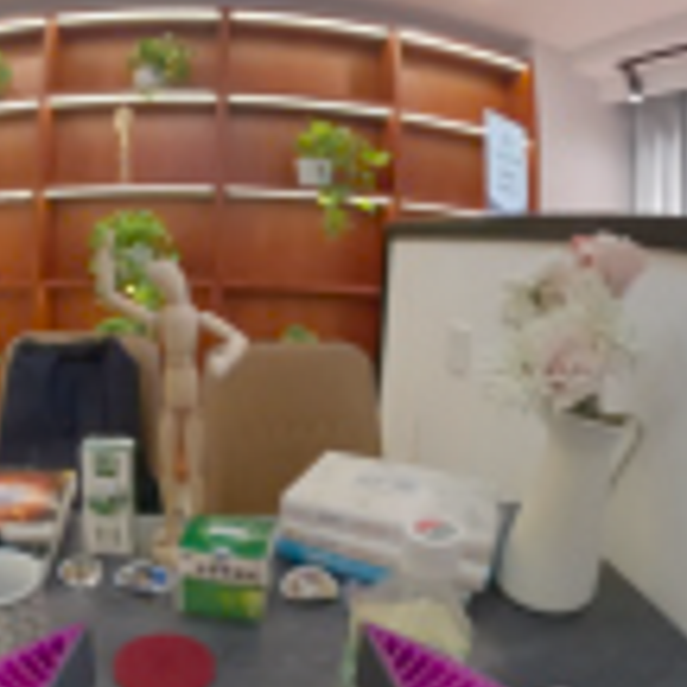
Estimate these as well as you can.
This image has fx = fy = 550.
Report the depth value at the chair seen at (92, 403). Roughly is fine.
approx. 43 in
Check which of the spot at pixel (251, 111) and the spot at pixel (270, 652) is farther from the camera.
the spot at pixel (251, 111)
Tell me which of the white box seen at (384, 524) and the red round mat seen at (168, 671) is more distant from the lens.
the white box
